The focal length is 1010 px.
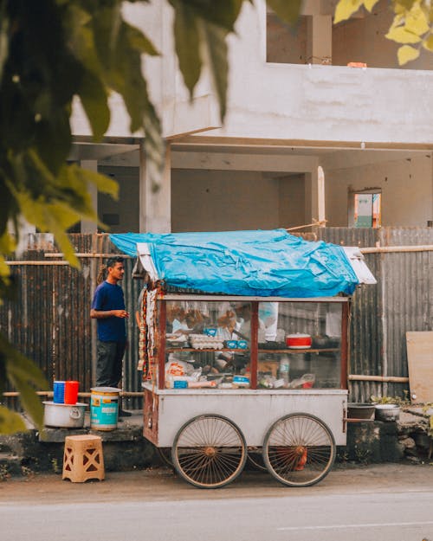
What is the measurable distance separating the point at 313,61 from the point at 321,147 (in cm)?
444

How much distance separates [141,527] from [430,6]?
5.54 meters

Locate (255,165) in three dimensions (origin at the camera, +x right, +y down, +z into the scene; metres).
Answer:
(0.82, -2.24, 21.52)

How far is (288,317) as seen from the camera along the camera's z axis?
11312 millimetres

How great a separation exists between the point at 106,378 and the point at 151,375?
118cm

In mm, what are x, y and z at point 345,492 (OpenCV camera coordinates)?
(1377, 2368, 10711)

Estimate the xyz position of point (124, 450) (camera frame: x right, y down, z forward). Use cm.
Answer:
(-109, 212, 1186)

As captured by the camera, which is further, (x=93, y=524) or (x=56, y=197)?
(x=93, y=524)

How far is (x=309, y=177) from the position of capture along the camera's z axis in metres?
22.9

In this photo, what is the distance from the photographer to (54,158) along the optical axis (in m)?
1.73

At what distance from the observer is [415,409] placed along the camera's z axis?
13305 mm

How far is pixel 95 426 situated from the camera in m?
11.6

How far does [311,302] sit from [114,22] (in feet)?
32.4

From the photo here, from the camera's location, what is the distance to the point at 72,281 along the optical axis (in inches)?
523

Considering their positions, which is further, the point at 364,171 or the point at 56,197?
the point at 364,171

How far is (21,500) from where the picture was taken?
1019 centimetres

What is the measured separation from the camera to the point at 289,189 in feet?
80.8

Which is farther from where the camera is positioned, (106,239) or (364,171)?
(364,171)

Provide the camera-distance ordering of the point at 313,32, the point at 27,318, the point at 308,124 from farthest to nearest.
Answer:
1. the point at 313,32
2. the point at 308,124
3. the point at 27,318

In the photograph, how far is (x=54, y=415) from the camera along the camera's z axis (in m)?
11.6

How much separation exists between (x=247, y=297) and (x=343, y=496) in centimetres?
234

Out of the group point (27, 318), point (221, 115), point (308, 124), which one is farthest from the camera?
point (308, 124)

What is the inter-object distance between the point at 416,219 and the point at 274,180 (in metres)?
5.87
